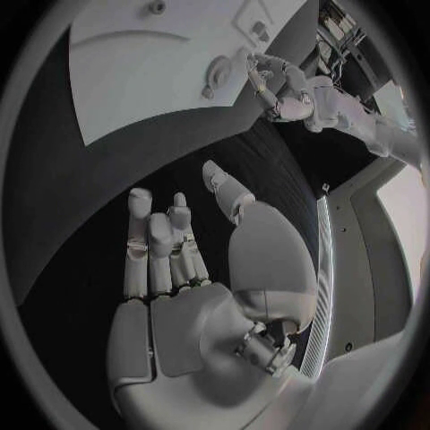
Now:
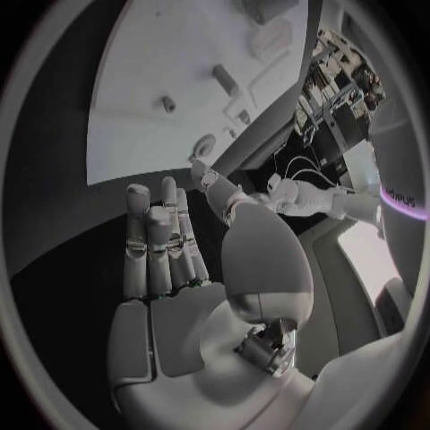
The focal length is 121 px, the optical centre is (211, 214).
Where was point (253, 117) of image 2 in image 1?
[272, 37]
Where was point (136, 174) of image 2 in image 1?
[141, 120]
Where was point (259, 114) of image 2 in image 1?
[277, 32]
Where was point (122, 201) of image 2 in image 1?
[134, 159]
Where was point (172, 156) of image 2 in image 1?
[181, 88]
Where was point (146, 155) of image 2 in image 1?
[146, 89]
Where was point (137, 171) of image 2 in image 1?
[141, 115]
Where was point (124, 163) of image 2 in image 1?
[122, 106]
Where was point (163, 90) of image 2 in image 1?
out of view
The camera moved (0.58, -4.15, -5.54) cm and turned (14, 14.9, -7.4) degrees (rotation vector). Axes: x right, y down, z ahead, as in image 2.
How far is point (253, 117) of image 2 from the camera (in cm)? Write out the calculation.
Same point in image 1: (272, 37)
Lens distortion: too large to triangulate
Depth ≈ 31.9 cm
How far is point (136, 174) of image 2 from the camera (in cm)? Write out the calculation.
Same point in image 1: (141, 120)
Lens distortion: too large to triangulate
Depth ≈ 21.1 cm
